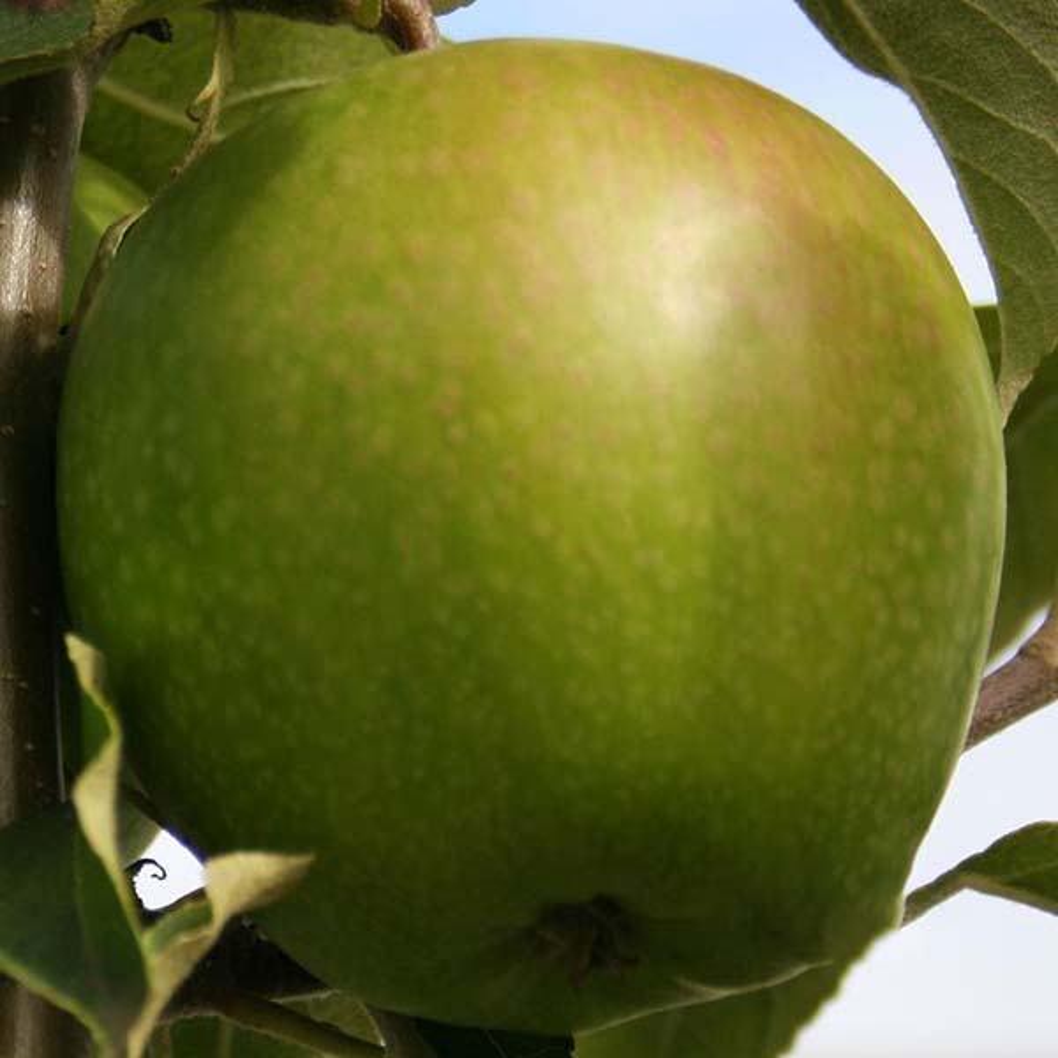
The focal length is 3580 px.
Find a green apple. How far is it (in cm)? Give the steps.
Location: (540, 528)
Opposite edges: (364, 76), (723, 993)
Size in the image = √((723 - 364)² + (993 - 76)²) = 985 px
True size ≈ 8.0 cm
Depth = focal length · true size / size in the image = 3580 · 8.0 / 985 = 29.1 cm
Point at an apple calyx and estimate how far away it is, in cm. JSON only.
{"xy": [588, 938], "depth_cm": 30.4}
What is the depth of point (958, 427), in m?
0.304
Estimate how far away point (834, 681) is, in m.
0.291
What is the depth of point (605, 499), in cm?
28.2
